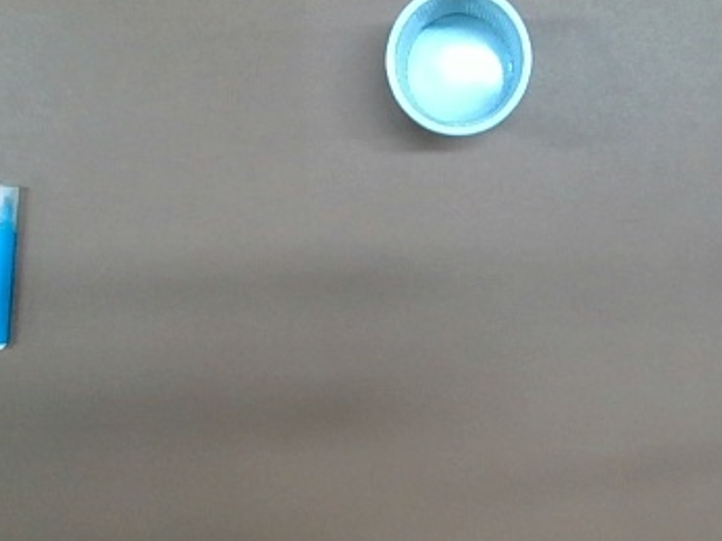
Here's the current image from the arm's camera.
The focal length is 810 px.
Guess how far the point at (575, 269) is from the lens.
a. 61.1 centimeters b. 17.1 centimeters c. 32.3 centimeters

a. 61.1 centimeters

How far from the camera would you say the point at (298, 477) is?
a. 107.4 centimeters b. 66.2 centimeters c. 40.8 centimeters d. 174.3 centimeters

b. 66.2 centimeters

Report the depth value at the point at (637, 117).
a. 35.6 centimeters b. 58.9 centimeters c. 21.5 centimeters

b. 58.9 centimeters

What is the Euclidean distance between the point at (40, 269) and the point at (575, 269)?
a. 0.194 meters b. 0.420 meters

b. 0.420 meters

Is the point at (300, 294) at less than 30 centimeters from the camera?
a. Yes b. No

b. No

